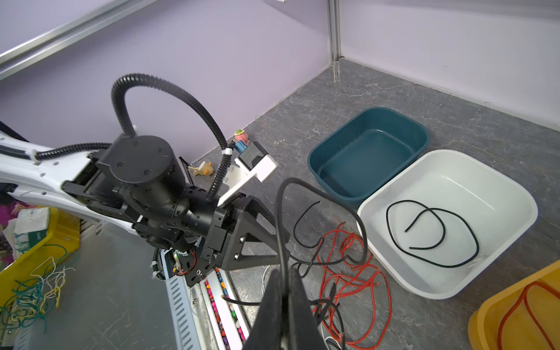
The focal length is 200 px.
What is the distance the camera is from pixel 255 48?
63.7 centimetres

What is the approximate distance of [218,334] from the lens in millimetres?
366

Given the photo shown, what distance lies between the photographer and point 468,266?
309 mm

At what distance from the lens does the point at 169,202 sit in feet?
0.77

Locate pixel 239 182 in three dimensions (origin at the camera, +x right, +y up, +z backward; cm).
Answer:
(-6.0, -1.8, -26.9)

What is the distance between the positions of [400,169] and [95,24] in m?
0.68

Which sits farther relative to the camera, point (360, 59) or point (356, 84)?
point (360, 59)

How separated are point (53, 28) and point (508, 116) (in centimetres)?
99.3

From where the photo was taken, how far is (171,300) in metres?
0.42

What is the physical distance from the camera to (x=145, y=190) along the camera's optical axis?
0.660 ft

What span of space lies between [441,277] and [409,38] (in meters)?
0.59

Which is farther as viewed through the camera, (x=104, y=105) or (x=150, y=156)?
(x=104, y=105)

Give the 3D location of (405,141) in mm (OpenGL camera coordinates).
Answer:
(293, 60, -470)

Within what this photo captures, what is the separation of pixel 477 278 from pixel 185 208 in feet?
1.48

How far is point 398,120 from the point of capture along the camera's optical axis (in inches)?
18.26

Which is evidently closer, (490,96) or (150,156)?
(150,156)

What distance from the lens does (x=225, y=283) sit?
0.42m
